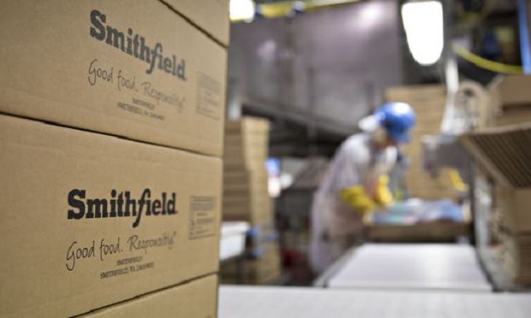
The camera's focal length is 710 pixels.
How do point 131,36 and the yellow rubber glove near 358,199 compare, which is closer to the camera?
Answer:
Point 131,36.
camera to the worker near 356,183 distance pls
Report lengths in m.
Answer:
4.46 m.
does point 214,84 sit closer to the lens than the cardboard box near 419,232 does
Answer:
Yes.
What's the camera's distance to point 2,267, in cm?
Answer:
192 cm.
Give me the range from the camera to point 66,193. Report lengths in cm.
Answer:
198 cm.
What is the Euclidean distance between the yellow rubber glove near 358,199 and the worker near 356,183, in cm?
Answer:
23 cm.
